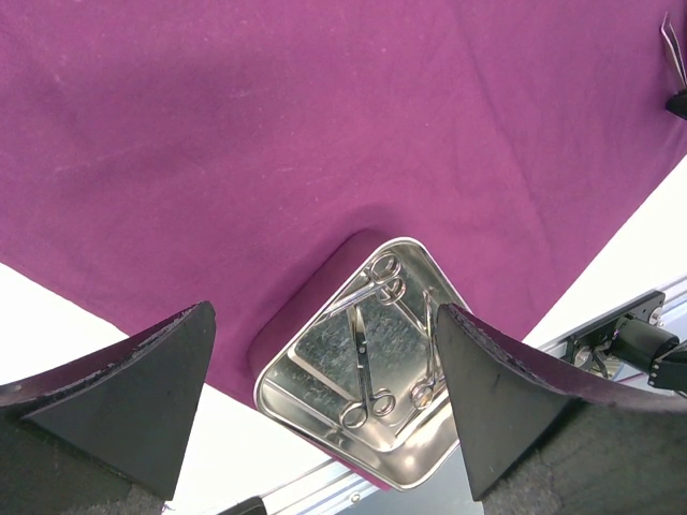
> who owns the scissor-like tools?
the photo doesn't show who owns them, so i can't tell.
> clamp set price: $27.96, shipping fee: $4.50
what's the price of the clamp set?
$27.96
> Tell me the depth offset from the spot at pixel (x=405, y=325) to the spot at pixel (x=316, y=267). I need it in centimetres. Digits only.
-6.8
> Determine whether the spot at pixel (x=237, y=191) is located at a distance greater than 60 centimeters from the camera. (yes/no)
no
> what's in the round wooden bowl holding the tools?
the tools aren't in a round wooden bowl, they're in a rectangular metal tray.
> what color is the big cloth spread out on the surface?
purple or magenta
